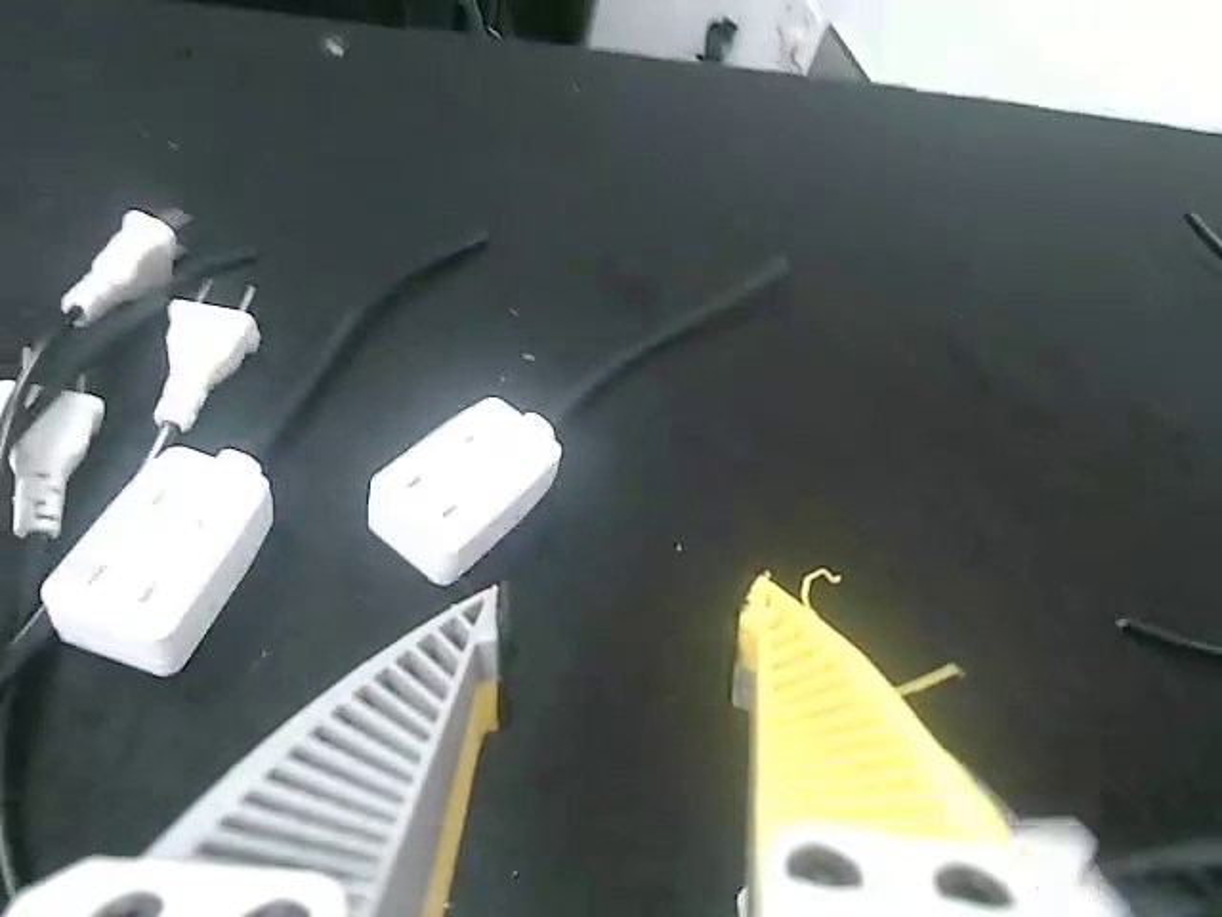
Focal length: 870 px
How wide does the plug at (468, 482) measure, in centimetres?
3.3 cm wide.
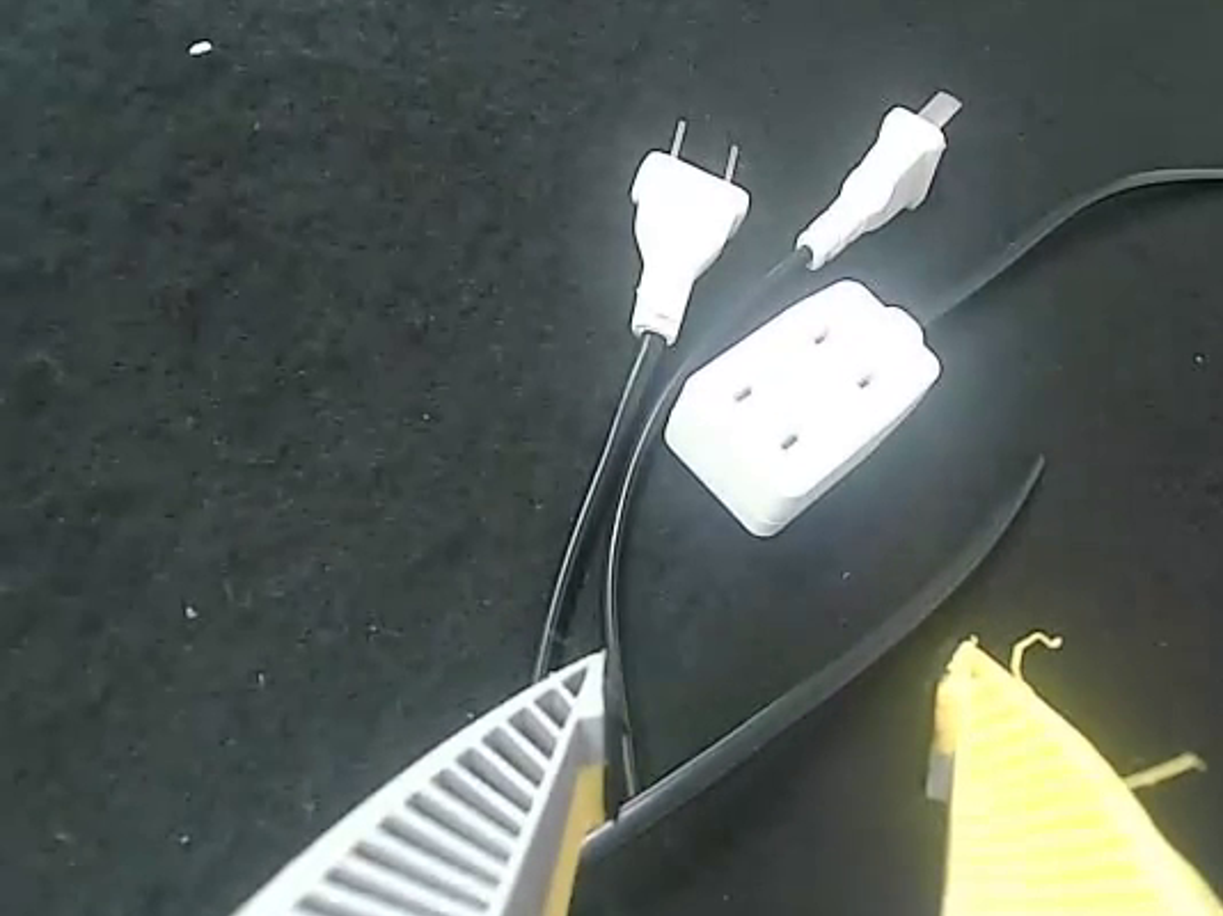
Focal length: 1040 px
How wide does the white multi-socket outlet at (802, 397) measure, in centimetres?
3.0 cm wide.
